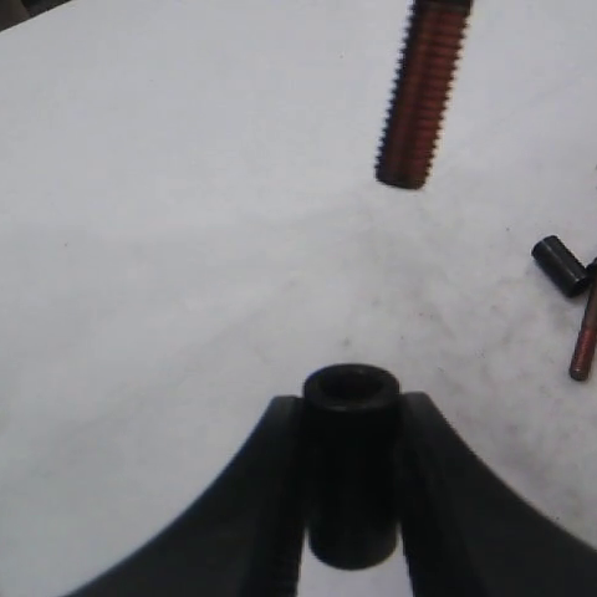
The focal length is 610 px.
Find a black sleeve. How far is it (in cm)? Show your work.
Pixel: (351, 491)
Edges: (351, 363), (351, 570)
Span in pixels = 570 − 363 = 207 px
Actual span ≈ 3.7 cm
Depth = focal length × actual span ÷ span in pixels = 610 × 3.7 ÷ 207 = 10.9 cm
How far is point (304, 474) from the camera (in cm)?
10.9
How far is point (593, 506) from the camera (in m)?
0.285
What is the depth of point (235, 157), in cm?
44.6
